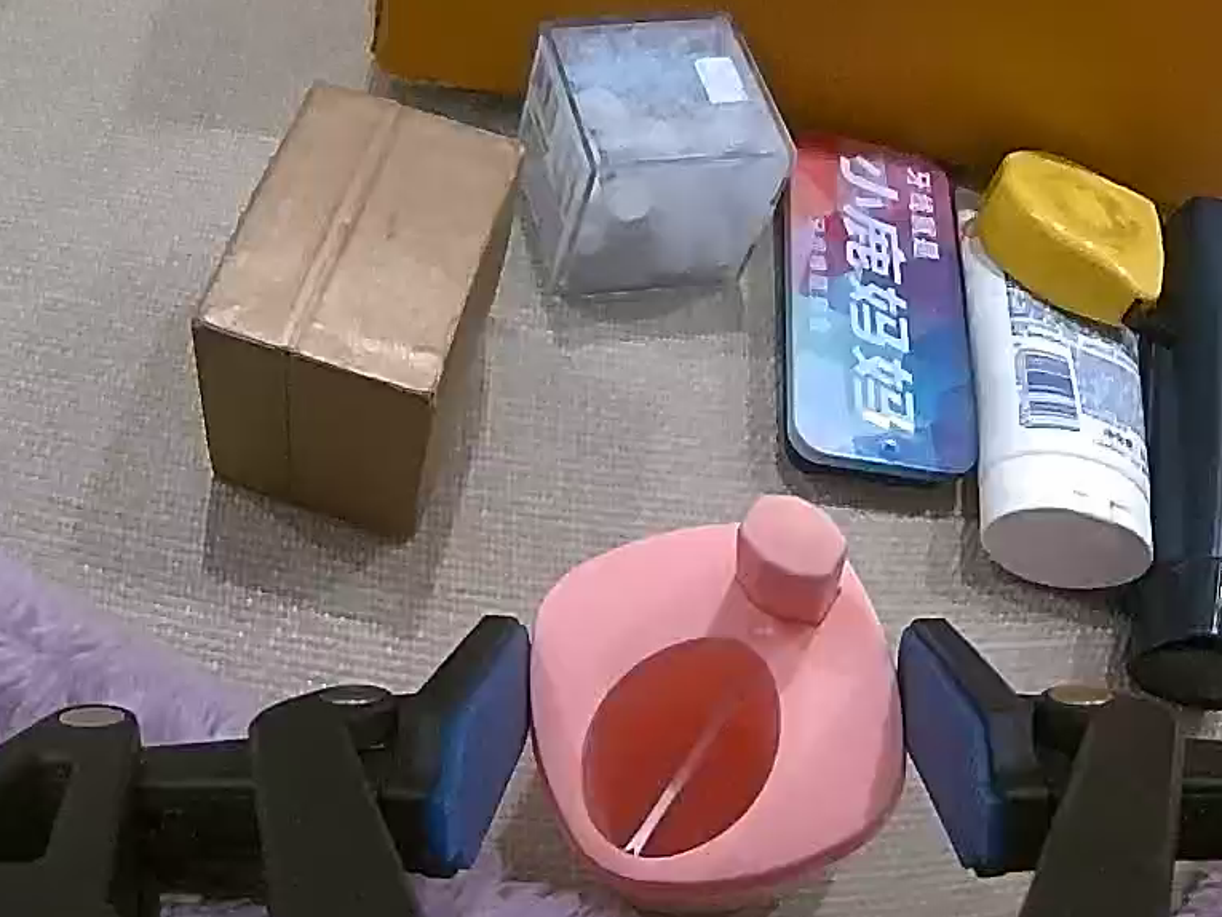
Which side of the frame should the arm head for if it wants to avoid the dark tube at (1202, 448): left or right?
left
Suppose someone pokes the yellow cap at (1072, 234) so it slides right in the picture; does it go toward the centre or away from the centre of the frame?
away from the centre
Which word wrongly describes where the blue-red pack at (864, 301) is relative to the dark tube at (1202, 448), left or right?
right
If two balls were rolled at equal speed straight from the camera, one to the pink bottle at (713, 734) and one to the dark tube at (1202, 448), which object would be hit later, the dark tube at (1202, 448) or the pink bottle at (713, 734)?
the dark tube
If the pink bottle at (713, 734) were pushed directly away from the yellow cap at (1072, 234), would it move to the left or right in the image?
left
